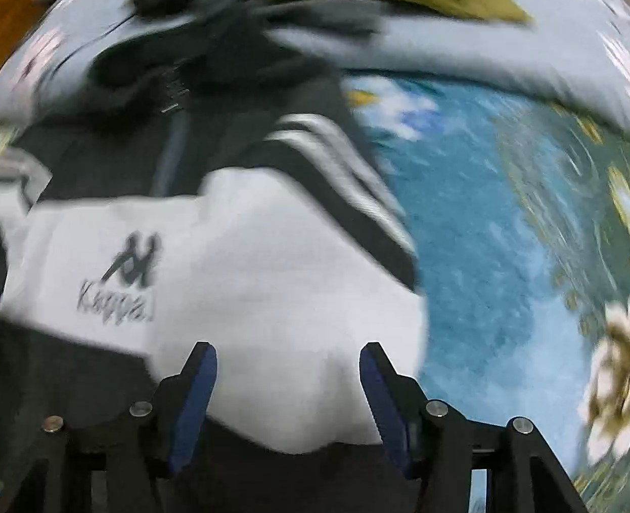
**What distance separates the spot at 179,31 from the camera?**
22.1 centimetres

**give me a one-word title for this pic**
jacket

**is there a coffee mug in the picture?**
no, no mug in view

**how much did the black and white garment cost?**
can't tell from the photo

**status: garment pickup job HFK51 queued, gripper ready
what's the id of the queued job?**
HFK51

**Figure out whether the teal floral bedspread near 505,245 or the spot at 376,298 is nearer the camera.**
the spot at 376,298

